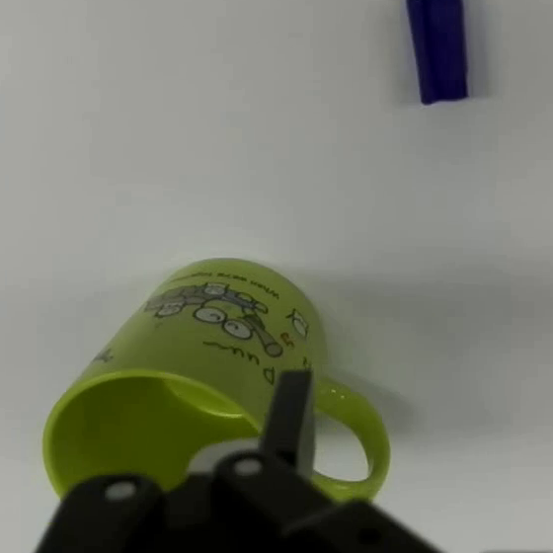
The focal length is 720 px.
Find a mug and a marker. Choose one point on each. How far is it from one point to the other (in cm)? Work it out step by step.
Mug: pixel (210, 324), depth ~ 26.1 cm
Marker: pixel (439, 45), depth ~ 26.7 cm
Offset in the image plane ~ 13.2 cm
Depth offset = 26.7 - 26.1 = 0.6 cm
Straight-line distance = sqrt(offset in the image plane**2 + depth offset**2) = sqrt(13.2**2 + 0.6**2) = 13.2 cm
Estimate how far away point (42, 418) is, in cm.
37.2
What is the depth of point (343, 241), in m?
0.32
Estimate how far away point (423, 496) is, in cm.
37.7
